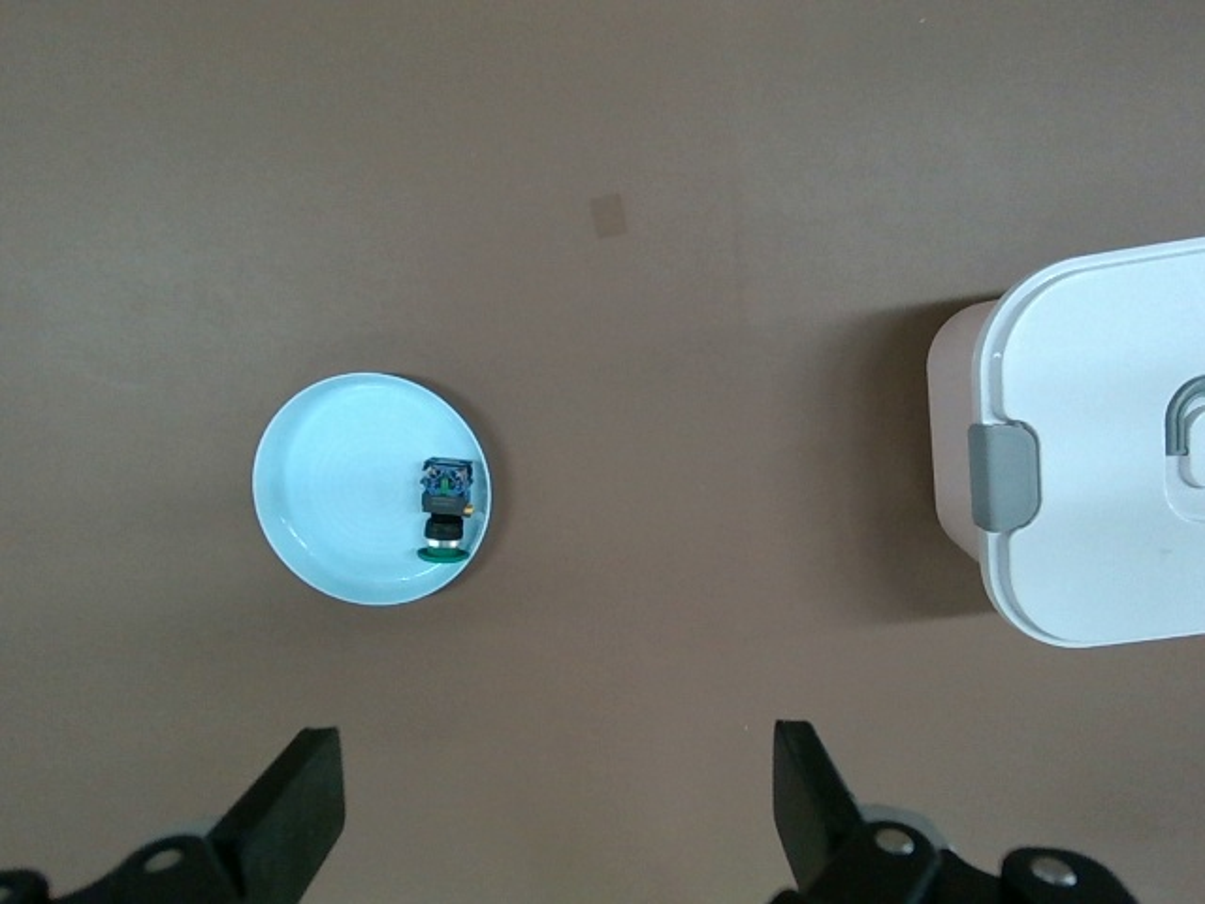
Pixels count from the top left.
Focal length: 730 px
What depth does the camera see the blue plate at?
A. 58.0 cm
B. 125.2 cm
A
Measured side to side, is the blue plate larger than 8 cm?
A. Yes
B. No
A
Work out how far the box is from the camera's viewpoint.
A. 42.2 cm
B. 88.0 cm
A
